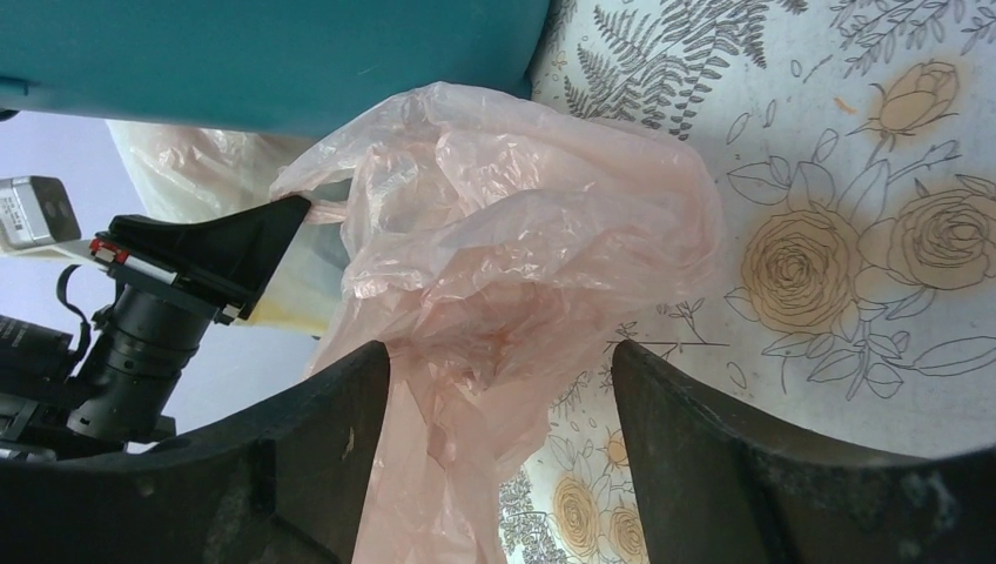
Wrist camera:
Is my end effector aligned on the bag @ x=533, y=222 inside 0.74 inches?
no
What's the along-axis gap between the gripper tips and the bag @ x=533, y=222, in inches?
0.9 inches
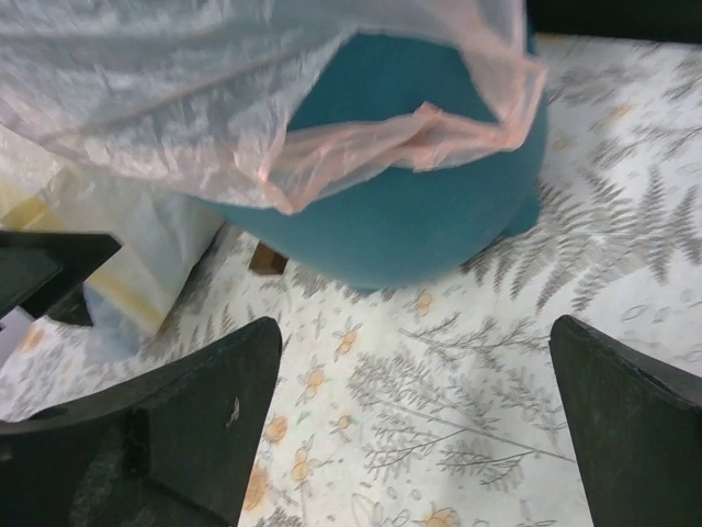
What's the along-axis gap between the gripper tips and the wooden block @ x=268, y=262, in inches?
7.0 inches
